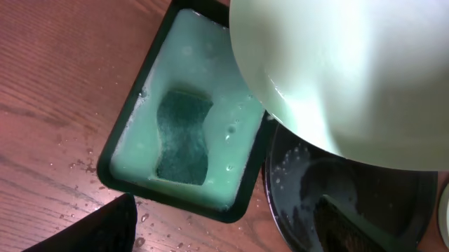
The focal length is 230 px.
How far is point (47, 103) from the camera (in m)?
0.270
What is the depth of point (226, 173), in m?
0.323
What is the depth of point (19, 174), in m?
0.257
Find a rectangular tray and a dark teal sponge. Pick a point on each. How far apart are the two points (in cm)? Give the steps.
Rectangular tray: at (175, 199), depth ~ 30.0 cm
Dark teal sponge: at (183, 136), depth ~ 30.6 cm
Offset in the image plane ~ 8.3 cm
Depth offset = 30.6 - 30.0 = 0.6 cm
Total distance = sqrt(offset in the image plane**2 + depth offset**2) = sqrt(8.3**2 + 0.6**2) = 8.3 cm
